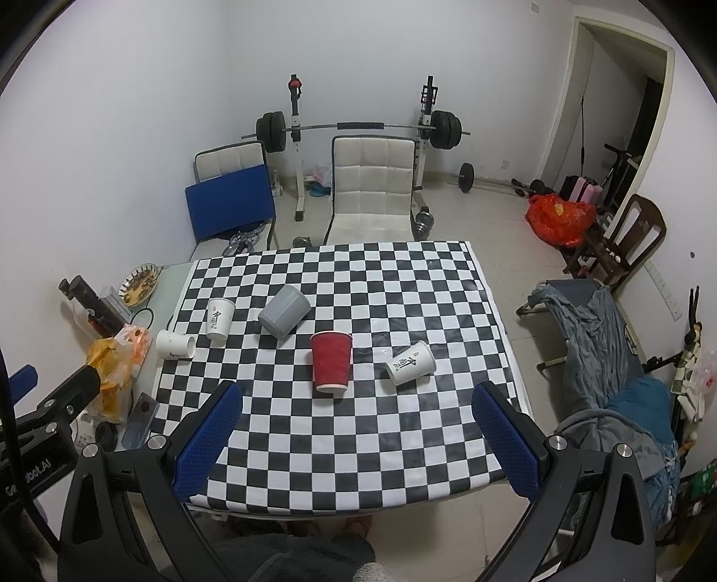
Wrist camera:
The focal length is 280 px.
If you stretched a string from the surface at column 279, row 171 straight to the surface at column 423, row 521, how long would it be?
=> Approx. 273.7 cm.
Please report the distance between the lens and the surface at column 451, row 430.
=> Approx. 51.3 cm.
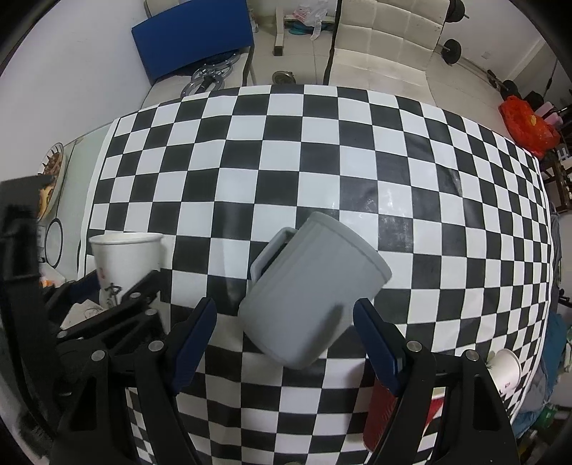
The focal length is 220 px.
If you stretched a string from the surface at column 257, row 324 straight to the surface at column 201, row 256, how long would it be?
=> Approx. 11.6 cm.
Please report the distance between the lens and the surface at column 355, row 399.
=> Approx. 20.0 cm.
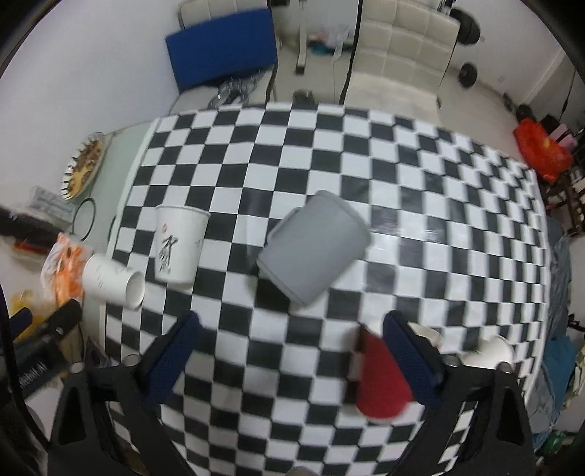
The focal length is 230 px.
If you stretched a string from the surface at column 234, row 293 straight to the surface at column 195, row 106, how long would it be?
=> Approx. 85.2 cm.
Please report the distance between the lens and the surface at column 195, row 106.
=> Approx. 73.9 cm.
